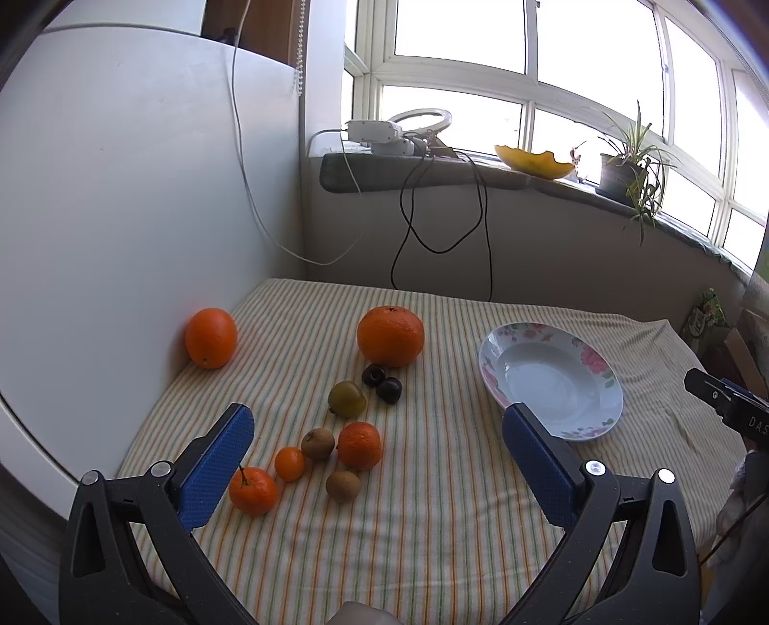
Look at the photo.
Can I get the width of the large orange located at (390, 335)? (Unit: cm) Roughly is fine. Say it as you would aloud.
Seven centimetres.
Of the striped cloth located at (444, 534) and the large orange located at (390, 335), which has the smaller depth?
The striped cloth.
